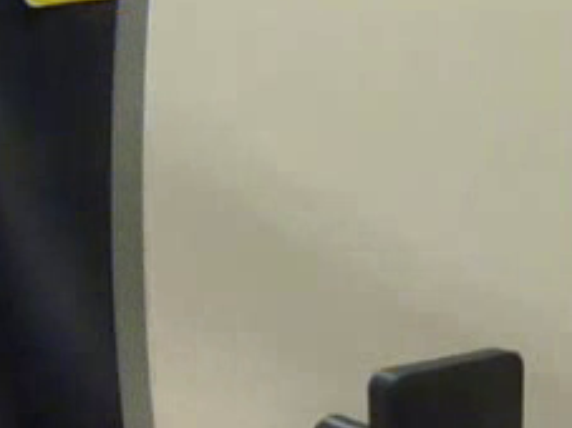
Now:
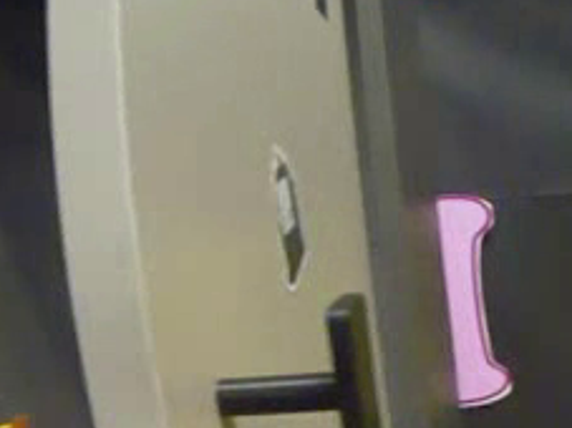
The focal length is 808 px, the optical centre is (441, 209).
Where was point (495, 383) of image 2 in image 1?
out of view
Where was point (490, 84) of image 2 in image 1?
out of view
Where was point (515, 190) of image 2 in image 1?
out of view
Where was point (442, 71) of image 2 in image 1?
out of view
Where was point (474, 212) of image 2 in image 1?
out of view
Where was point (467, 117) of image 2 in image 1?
out of view
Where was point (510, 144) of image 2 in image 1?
out of view
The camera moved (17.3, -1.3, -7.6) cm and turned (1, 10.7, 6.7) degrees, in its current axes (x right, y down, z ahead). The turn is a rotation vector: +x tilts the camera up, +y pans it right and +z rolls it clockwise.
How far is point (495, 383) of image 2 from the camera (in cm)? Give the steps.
In image 1: out of view, so can't triangulate
Estimated depth ≈ 100.9 cm
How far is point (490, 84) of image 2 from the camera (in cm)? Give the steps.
In image 1: out of view, so can't triangulate
Estimated depth ≈ 100.4 cm
